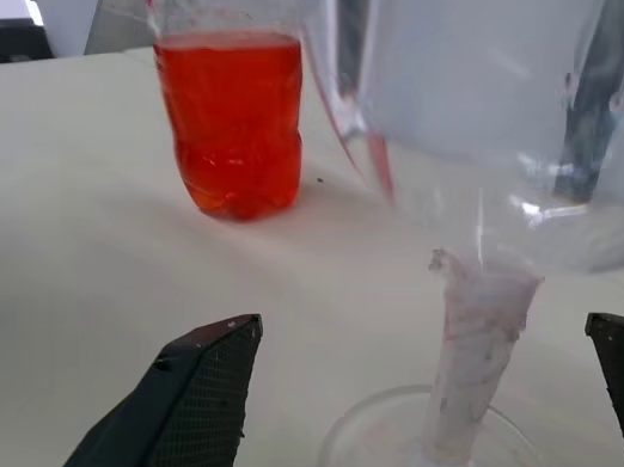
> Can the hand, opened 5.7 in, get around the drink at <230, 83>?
yep
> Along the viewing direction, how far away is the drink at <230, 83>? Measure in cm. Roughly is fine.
21
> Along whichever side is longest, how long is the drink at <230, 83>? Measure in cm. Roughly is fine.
9
